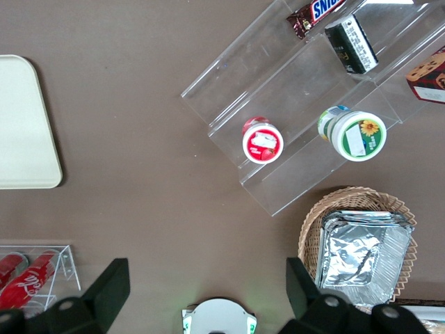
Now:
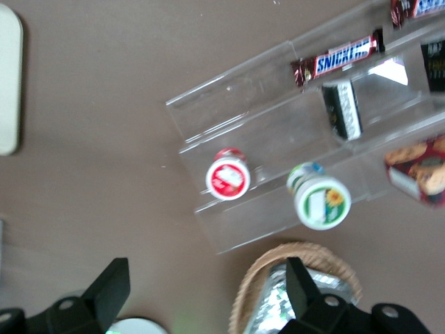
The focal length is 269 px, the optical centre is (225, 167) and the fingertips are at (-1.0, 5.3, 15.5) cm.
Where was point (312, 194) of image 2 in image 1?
[347, 130]
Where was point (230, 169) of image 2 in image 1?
[262, 134]
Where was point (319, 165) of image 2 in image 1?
[343, 106]
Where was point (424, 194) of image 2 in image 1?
out of view
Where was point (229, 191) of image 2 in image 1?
[267, 154]
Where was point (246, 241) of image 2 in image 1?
[295, 197]
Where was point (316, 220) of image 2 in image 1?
[358, 153]
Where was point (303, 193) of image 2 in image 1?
[338, 133]
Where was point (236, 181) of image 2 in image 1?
[271, 144]
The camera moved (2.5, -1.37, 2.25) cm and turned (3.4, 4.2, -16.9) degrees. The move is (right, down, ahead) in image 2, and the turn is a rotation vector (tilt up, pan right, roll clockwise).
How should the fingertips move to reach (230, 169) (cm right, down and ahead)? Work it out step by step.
In image 1: (262, 134)
Lens distortion: small
Without the rotation = (262, 134) rotated by (-3.4, -4.2, 16.9) degrees = (248, 159)
Disparity in x = 248 - 230 = 18 px
Pixels from centre = 248 - 225 = 23 px
Depth = (focal length · move right - pixels from centre · move ahead) / disparity = (269 · 2.5 - 23 · 2.25) / 18 = (672.5 - 51.75) / 18 = 620.75 / 18 = 34.5 cm
Right of the camera = (x - centre x) · depth / focal length = (230 - 225) · 34.5 / 269 = 0.6 cm
Down from the camera = (y - centre y) · depth / focal length = (169 - 167) · 34.5 / 269 = 0.3 cm
Offset = (right, down, depth) - fingertips = (0.6, 0.3, 34.5) - (-1.0, 5.3, 15.5) = (1.6, -5.0, 19.0) cm
Between the fingers? no
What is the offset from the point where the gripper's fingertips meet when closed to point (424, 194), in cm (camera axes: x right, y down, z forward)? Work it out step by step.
In image 1: out of view, so can't triangulate
Depth by eye ≈ 27.6 cm
Right of the camera ≈ 20.7 cm
Down from the camera ≈ 2.8 cm
Offset = (right, down, depth) - fingertips = (20.7, 2.8, 27.6) - (-1.0, 5.3, 15.5) = (21.7, -2.5, 12.1) cm
Between the fingers? no
